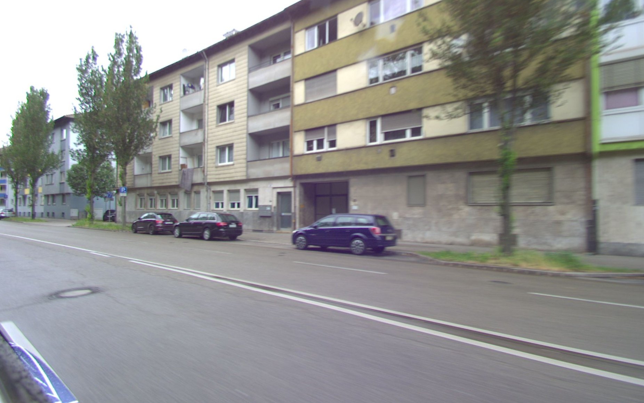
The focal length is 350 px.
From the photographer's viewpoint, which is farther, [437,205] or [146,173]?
[146,173]

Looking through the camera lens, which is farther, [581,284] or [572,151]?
[572,151]

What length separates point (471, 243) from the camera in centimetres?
1447

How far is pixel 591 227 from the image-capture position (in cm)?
1208

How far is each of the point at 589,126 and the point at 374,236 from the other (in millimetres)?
8140

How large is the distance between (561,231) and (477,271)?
5.18 meters

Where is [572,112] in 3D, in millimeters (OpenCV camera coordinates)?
(8804, -3048, 12292)

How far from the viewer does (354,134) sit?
58.7 ft

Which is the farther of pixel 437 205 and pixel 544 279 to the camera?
pixel 437 205

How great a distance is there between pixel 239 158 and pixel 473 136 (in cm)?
1490

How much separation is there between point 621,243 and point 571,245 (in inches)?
53.1

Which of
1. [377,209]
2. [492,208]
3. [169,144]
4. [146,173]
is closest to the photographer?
[492,208]

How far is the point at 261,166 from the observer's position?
22.2 meters

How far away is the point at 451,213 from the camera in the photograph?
1501 cm

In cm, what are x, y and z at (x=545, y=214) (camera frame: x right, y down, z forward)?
(823, 48, 1291)

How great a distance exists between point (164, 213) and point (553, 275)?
94.6ft

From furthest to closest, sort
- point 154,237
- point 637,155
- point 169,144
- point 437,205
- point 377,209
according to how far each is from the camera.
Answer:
point 169,144
point 154,237
point 377,209
point 437,205
point 637,155

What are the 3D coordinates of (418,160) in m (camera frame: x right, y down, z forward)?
(4.34, -1.79, 15.64)

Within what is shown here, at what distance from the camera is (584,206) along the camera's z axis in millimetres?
12212

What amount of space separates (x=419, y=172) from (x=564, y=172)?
17.7 ft

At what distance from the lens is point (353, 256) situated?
41.2ft

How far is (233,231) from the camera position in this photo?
17.9 m

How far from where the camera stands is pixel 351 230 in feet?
42.0
